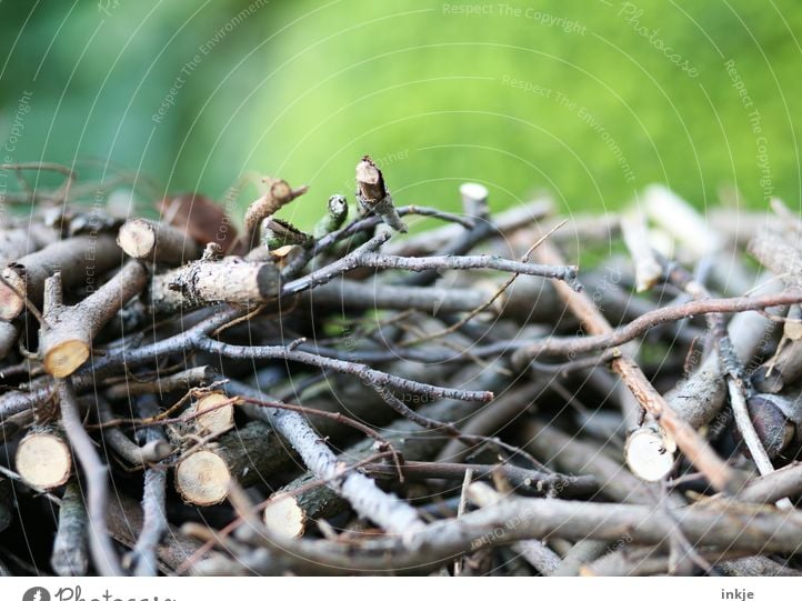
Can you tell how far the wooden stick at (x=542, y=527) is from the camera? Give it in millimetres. That's 810 mm.
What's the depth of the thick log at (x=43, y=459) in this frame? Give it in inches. Close to 34.9 in.
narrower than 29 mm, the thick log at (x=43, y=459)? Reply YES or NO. NO
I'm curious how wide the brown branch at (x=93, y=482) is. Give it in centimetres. Probably around 1.5 cm.
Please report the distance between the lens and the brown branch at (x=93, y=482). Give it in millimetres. Maybe 809 mm.
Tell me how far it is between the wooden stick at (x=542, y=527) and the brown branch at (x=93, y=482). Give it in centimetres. My estimate is 30.9 cm.
